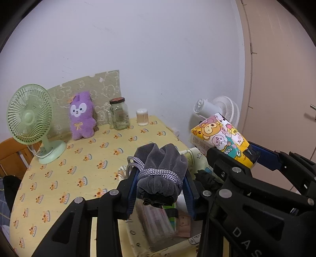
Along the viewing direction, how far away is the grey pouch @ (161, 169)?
92mm
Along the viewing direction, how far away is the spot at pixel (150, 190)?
83mm
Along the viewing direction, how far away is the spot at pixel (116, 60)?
489mm
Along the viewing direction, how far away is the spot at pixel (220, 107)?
661mm
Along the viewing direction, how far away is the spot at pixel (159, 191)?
82mm
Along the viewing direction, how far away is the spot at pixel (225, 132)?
112mm
